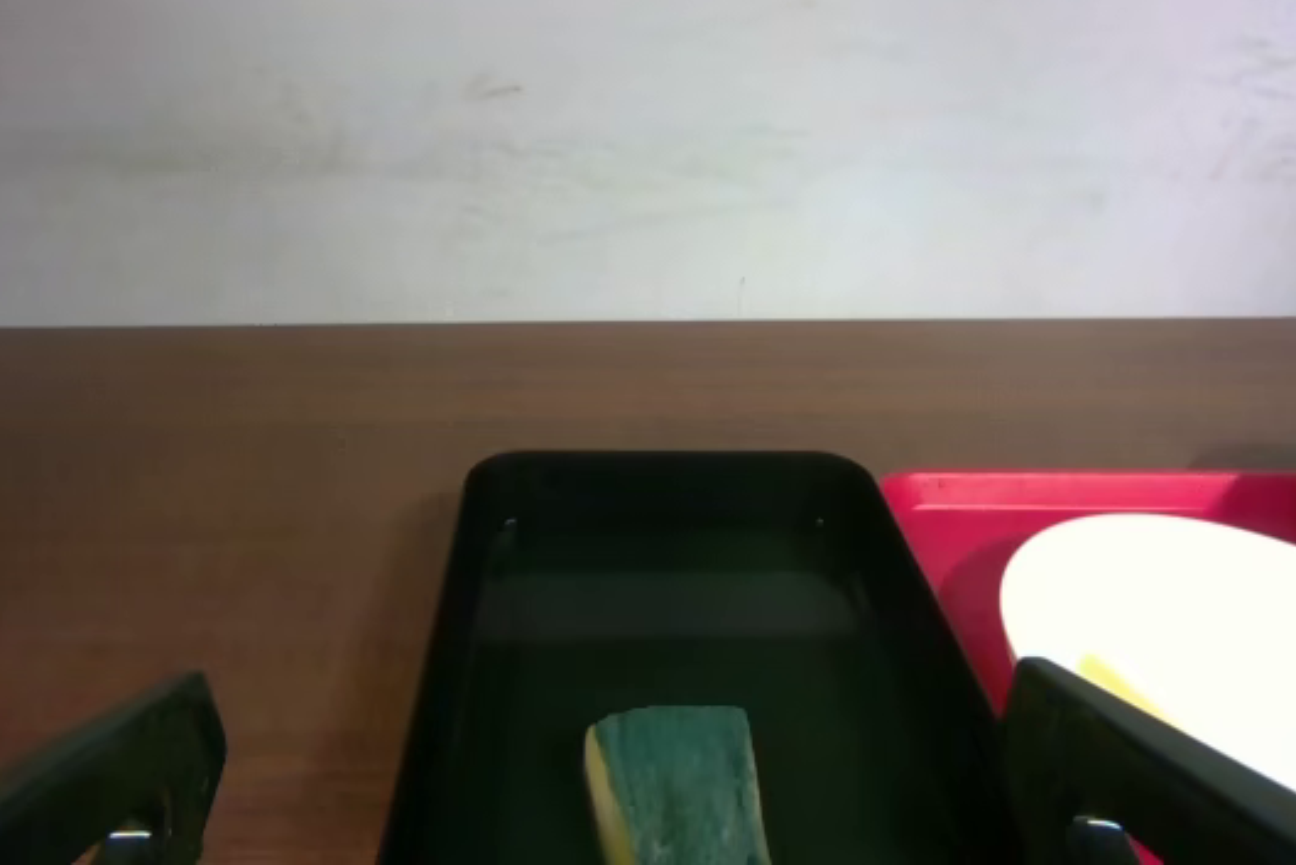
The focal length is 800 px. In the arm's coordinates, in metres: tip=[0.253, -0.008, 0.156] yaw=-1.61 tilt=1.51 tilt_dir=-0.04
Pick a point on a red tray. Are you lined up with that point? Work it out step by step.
Red tray: pixel (971, 513)
Going straight down, the gripper lands: below the image
Offset right in the image ~ 0.187 m
Offset up in the image ~ 0.270 m
Image right, in the arm's axes = (cos(yaw), sin(yaw)) = (cos(-1.61), sin(-1.61)) = (-0.039, -0.999)
Image up, in the arm's axes = (-sin(yaw), cos(yaw)) = (0.999, -0.039)
Move = offset right * image right + offset up * image up = 0.187 * (-0.039, -0.999) + 0.270 * (0.999, -0.039) = (0.262, -0.197) m
Target = tip + move = (0.253, -0.008) + (0.262, -0.197) = (0.515, -0.205) m
Distance to move = sqrt(0.262**2 + (-0.197)**2) = 0.328 m
Lined up (within 0.02 m)? 0.328 >= 0.02, so no
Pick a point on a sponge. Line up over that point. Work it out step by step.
Sponge: pixel (667, 753)
Going straight down, the gripper lands: below the image
Offset right in the image ~ 0.019 m
Offset up in the image ~ 0.100 m
Image right, in the arm's axes = (cos(yaw), sin(yaw)) = (cos(-1.61), sin(-1.61)) = (-0.039, -0.999)
Image up, in the arm's axes = (-sin(yaw), cos(yaw)) = (0.999, -0.039)
Move = offset right * image right + offset up * image up = 0.019 * (-0.039, -0.999) + 0.100 * (0.999, -0.039) = (0.099, -0.023) m
Target = tip + move = (0.253, -0.008) + (0.099, -0.023) = (0.352, -0.031) m
Distance to move = sqrt(0.099**2 + (-0.023)**2) = 0.102 m
Lined up before moving (within 0.02 m)? 0.102 >= 0.02, so no
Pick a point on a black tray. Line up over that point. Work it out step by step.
Black tray: pixel (672, 579)
Going straight down, the gripper lands: below the image
Offset right in the image ~ 0.029 m
Offset up in the image ~ 0.215 m
Image right, in the arm's axes = (cos(yaw), sin(yaw)) = (cos(-1.61), sin(-1.61)) = (-0.039, -0.999)
Image up, in the arm's axes = (-sin(yaw), cos(yaw)) = (0.999, -0.039)
Move = offset right * image right + offset up * image up = 0.029 * (-0.039, -0.999) + 0.215 * (0.999, -0.039) = (0.214, -0.037) m
Target = tip + move = (0.253, -0.008) + (0.214, -0.037) = (0.467, -0.045) m
Distance to move = sqrt(0.214**2 + (-0.037)**2) = 0.217 m
Lined up before moving (within 0.02 m)? 0.217 >= 0.02, so no
